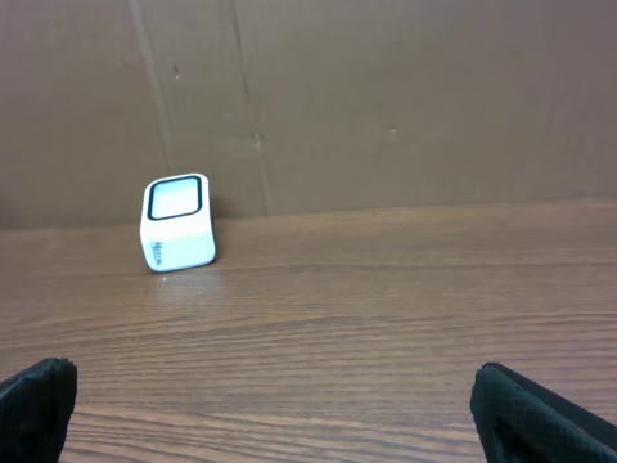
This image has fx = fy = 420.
Which has more distance from the camera: the surface at (3, 48) or the surface at (375, 263)?
Answer:
the surface at (3, 48)
Which has more distance from the camera: the surface at (426, 58) or the surface at (305, 412)?
Answer:
the surface at (426, 58)
Which has more distance from the camera: the surface at (23, 221) or the surface at (435, 378)?
Answer:
the surface at (23, 221)
Camera distance of the surface at (85, 243)?
Answer:
661 millimetres
The surface at (305, 412) is how far from the surface at (23, 221)?
Answer:
722 millimetres
how far is it the surface at (426, 58) to the surface at (375, 263)
Answer:
278 millimetres
